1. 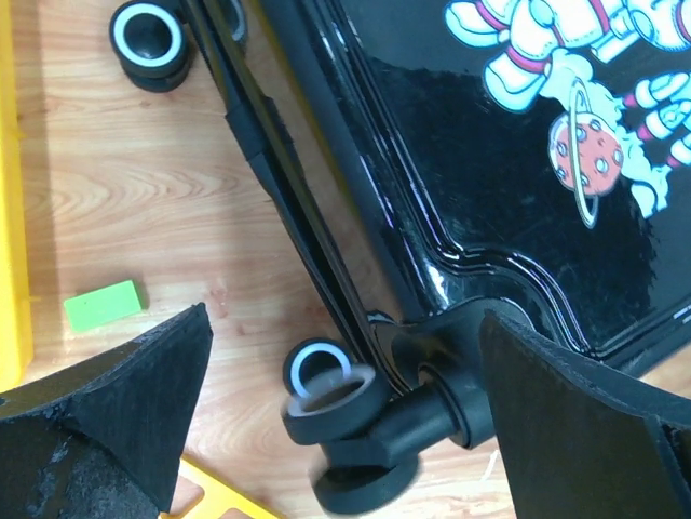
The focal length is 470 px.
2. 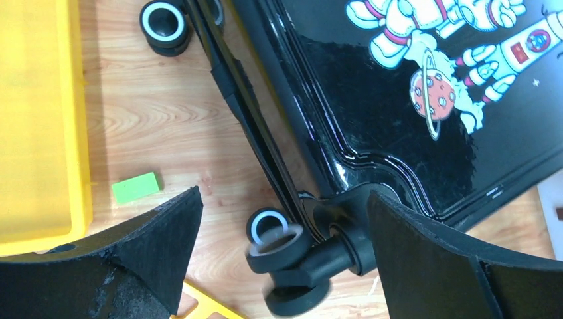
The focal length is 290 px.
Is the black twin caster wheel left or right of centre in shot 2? left
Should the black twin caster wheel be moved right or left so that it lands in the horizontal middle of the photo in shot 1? right
